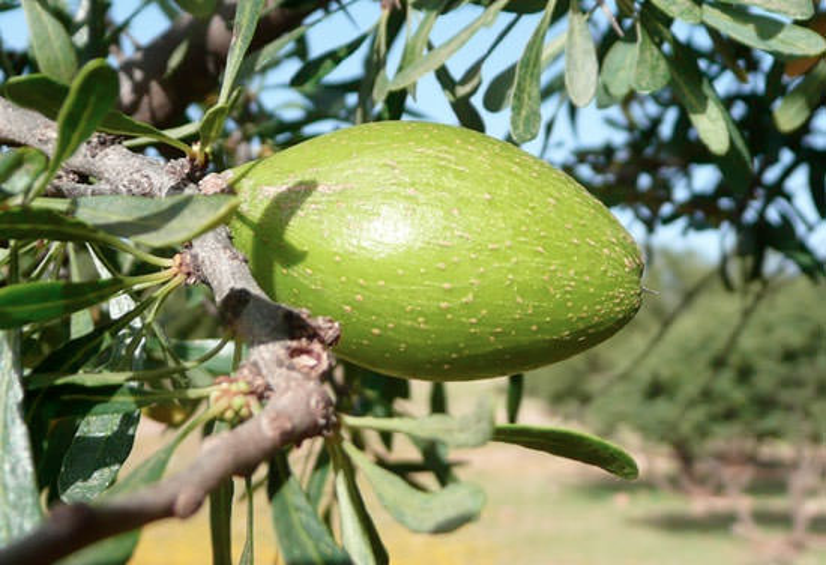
1. Give me the longest visible dimension of the green argan fruit at column 436, row 248. [cm]
The longest visible dimension of the green argan fruit at column 436, row 248 is 3.9 cm.
2. Let's figure out how wide the green argan fruit at column 436, row 248 is. [cm]
The real-world width of the green argan fruit at column 436, row 248 is close to 2.4 cm.
